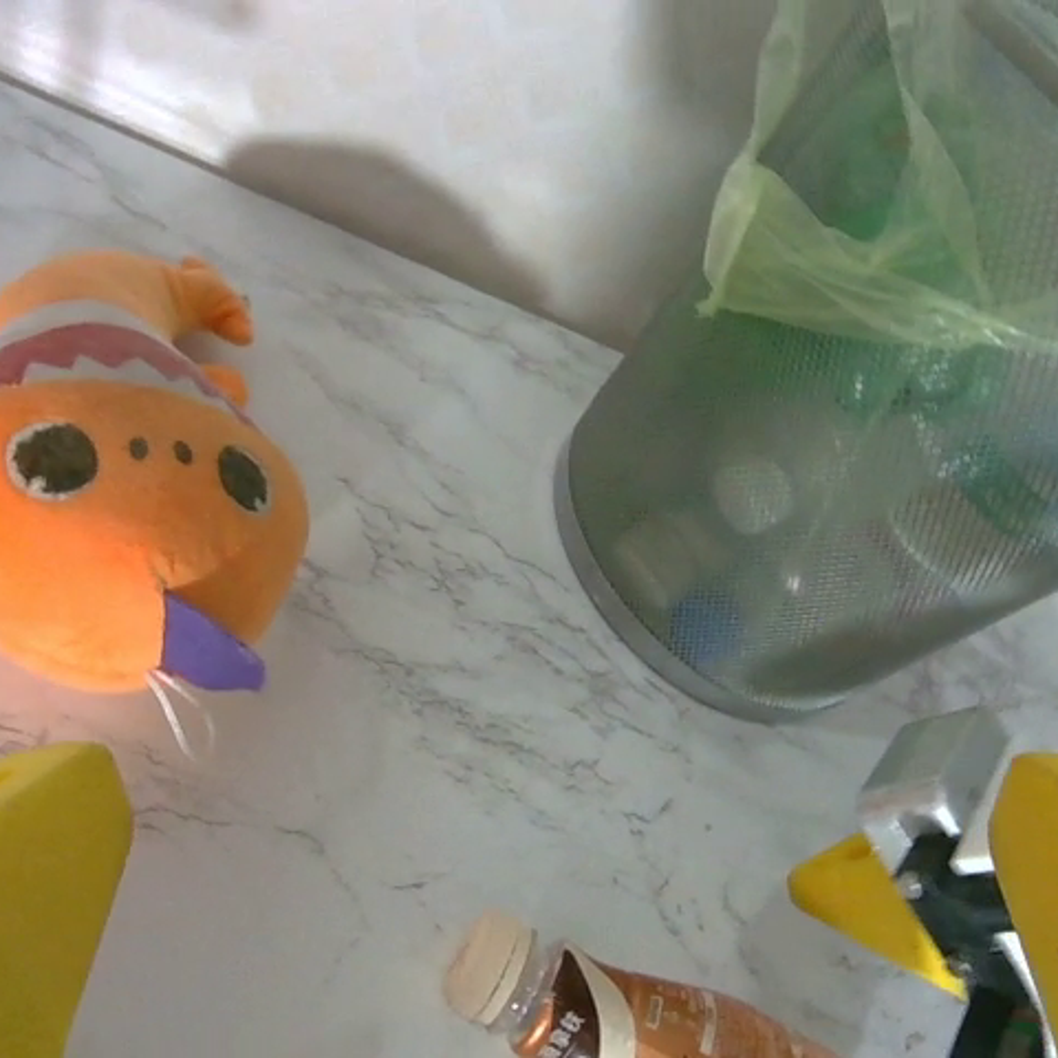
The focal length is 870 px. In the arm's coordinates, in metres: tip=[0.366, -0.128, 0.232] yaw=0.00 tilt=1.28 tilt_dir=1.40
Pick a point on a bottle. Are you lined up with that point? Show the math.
Bottle: pixel (560, 1003)
Spot straight below the gripper: below the picture
Offset right in the picture ≈ 0.106 m
Offset up in the picture ≈ 0.026 m
Picture right, in the arm's axes = (cos(yaw), sin(yaw)) = (cos(0.00), sin(0.00)) = (1.000, 0.000)
Picture up, in the arm's axes = (-sin(yaw), cos(yaw)) = (0.000, 1.000)
Move = offset right × picture right + offset up × picture up = 0.106 × (1.000, 0.000) + 0.026 × (0.000, 1.000) = (0.106, 0.026) m
Goal = tip + move = (0.366, -0.128) + (0.106, 0.026) = (0.472, -0.102) m
Length of the move = √(0.106² + 0.026²) = 0.109 m
Lined up (within 0.02 m)? 0.109 ≥ 0.02, so no
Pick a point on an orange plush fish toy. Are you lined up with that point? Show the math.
Orange plush fish toy: pixel (91, 501)
Spot straight below the gripper: below the picture
Offset right in the picture ≈ -0.072 m
Offset up in the picture ≈ 0.115 m
Picture right, in the arm's axes = (cos(yaw), sin(yaw)) = (cos(0.00), sin(0.00)) = (1.000, 0.000)
Picture up, in the arm's axes = (-sin(yaw), cos(yaw)) = (0.000, 1.000)
Move = offset right × picture right + offset up × picture up = -0.072 × (1.000, 0.000) + 0.115 × (0.000, 1.000) = (-0.072, 0.115) m
Goal = tip + move = (0.366, -0.128) + (-0.072, 0.115) = (0.294, -0.013) m
Length of the move = √((-0.072)² + 0.115²) = 0.136 m
Lined up (within 0.02 m)? 0.136 ≥ 0.02, so no
